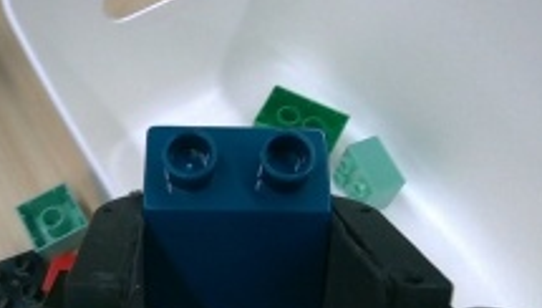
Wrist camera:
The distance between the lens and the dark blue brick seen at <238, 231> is 4 inches.
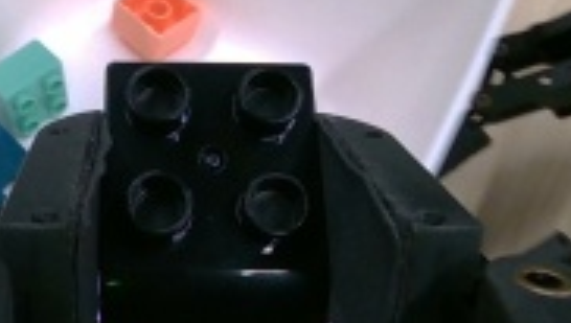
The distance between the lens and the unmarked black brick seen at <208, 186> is 4 inches.
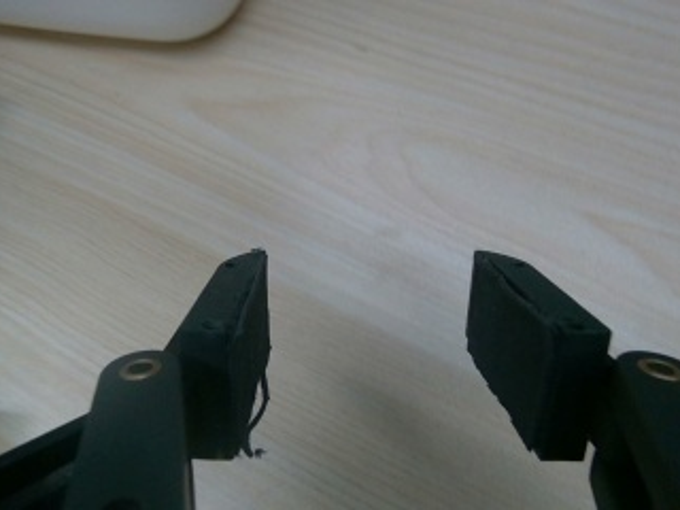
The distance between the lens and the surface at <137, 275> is 6 inches.
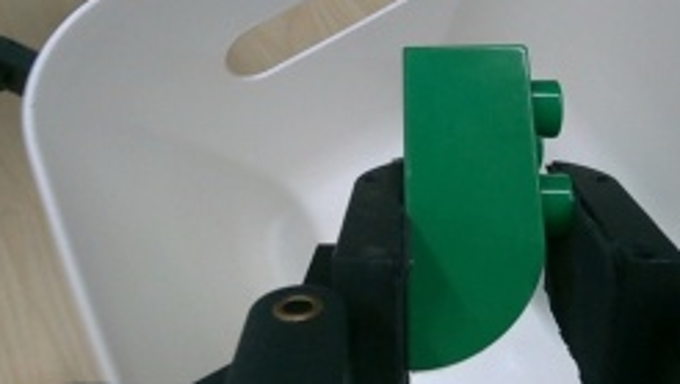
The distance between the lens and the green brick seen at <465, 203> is 4 inches.
